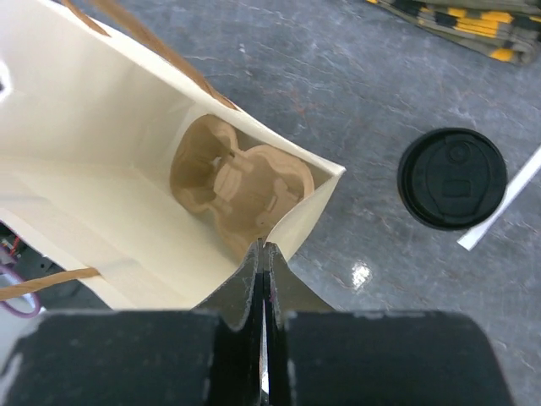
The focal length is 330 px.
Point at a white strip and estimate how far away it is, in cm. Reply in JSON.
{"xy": [470, 238], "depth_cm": 36.3}
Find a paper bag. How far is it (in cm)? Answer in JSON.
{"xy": [98, 112], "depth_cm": 28.4}
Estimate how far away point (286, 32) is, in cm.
41.2
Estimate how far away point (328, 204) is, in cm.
39.7
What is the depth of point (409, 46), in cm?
38.2
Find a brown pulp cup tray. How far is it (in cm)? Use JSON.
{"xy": [250, 186], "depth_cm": 32.0}
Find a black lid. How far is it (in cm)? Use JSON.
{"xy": [451, 171], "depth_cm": 27.1}
